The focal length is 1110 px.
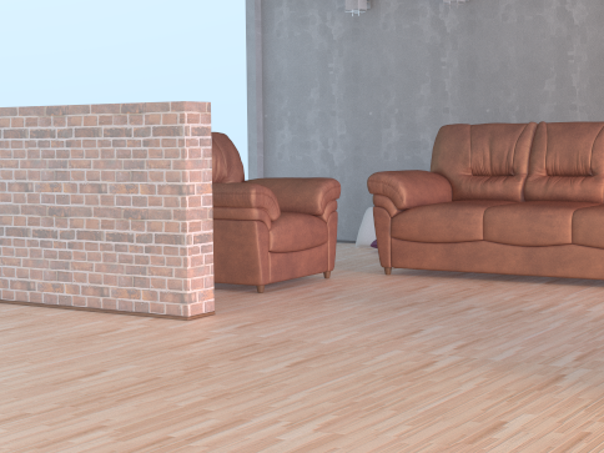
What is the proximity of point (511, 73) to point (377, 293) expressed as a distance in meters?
2.83

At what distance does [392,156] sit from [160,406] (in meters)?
5.45

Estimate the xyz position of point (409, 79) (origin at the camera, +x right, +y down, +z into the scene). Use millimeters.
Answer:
(861, -1176, 8755)

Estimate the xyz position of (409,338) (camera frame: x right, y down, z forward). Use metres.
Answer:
(0.47, 0.49, 4.80)

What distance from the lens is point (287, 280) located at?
6.50m

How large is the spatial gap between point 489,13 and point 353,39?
1229mm

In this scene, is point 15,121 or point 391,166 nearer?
point 15,121

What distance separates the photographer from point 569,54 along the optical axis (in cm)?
798

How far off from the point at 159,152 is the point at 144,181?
0.17 m

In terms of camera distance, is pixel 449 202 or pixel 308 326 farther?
pixel 449 202

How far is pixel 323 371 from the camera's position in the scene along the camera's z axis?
418 centimetres

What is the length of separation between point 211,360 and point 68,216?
1717 millimetres

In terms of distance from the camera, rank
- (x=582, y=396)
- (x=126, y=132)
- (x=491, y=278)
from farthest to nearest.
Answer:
1. (x=491, y=278)
2. (x=126, y=132)
3. (x=582, y=396)

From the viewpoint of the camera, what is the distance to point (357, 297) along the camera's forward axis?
606 cm

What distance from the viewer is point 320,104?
9254 millimetres

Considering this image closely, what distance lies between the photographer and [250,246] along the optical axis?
6.25m

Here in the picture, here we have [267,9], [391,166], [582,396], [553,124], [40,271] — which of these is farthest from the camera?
[267,9]

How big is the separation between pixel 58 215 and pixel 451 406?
2.94m

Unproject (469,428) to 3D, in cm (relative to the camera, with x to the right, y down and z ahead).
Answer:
(50, 60, 331)

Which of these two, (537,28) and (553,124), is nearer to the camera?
(553,124)

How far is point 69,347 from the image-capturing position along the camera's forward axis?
4.80 m

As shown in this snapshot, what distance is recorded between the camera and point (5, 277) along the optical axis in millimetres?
6123

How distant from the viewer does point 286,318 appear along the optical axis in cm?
541
